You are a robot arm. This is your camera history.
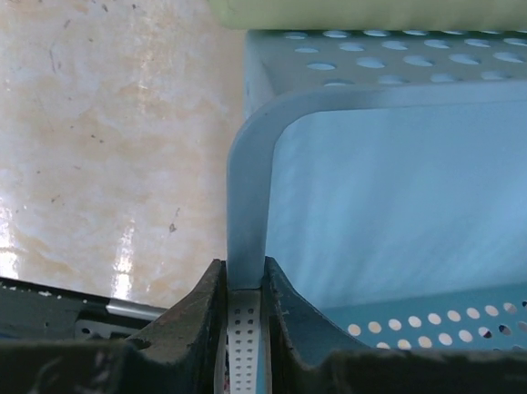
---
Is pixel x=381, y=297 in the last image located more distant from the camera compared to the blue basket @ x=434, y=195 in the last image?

yes

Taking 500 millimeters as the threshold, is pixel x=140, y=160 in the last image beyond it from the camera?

no

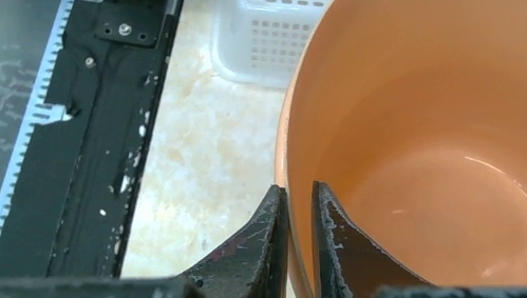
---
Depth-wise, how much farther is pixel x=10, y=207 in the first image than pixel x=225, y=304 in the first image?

173 millimeters

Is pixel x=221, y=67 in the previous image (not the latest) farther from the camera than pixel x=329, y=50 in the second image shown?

yes

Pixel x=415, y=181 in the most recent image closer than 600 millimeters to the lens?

yes

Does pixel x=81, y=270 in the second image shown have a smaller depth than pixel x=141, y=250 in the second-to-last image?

no

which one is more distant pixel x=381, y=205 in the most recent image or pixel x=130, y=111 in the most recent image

pixel x=130, y=111 in the most recent image

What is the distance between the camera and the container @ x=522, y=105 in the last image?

233 millimeters

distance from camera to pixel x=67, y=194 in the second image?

499 millimeters

